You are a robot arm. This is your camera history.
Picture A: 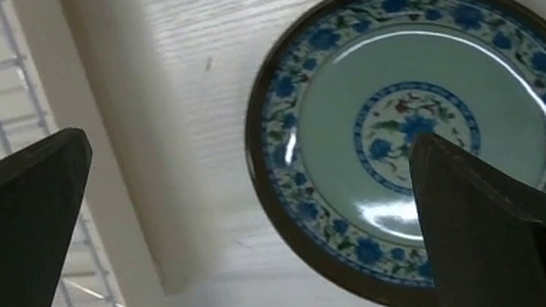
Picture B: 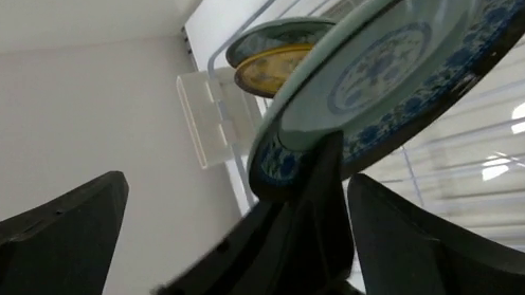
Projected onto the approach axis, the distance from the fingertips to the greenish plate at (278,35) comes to 248 mm.
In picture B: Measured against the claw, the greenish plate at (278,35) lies right.
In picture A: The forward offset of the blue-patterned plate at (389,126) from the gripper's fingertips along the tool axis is 62 mm.
